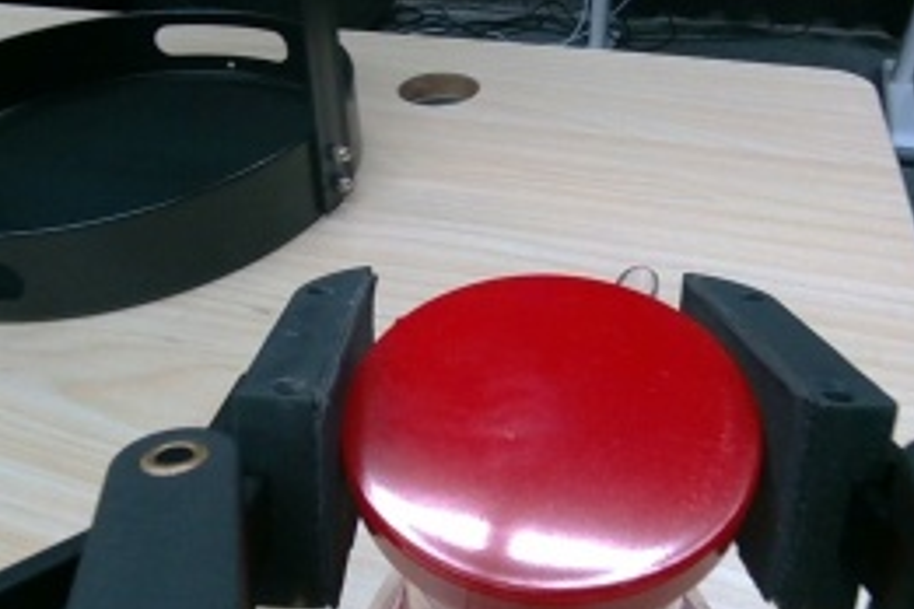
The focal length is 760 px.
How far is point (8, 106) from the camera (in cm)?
45.5
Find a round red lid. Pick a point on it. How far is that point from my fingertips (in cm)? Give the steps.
Where the fingertips would meet: at (517, 323), depth ≈ 11.2 cm
Round red lid: at (555, 421), depth ≈ 7.3 cm
Ahead = object depth - fingertip depth = 7.3 - 11.2 = -3.9 cm
Right of the fingertips ≈ 0.1 cm
Down from the fingertips ≈ 0.7 cm
Total distance = √(ahead² + right² + down²) = √((-3.9)² + 0.1² + 0.7²) = 4.0 cm
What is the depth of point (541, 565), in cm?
6.2
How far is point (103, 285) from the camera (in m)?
0.294
